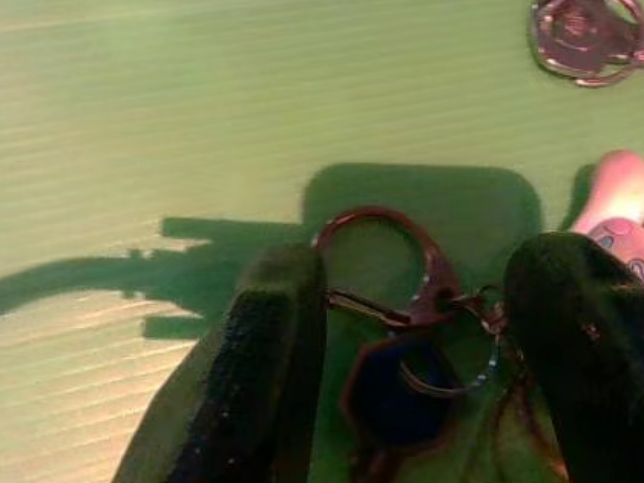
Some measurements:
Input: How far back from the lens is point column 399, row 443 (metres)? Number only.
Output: 0.106
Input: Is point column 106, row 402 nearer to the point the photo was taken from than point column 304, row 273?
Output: No
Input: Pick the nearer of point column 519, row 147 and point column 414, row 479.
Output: point column 414, row 479
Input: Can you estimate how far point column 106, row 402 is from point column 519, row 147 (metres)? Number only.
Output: 0.092
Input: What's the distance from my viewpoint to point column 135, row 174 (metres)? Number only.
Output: 0.123
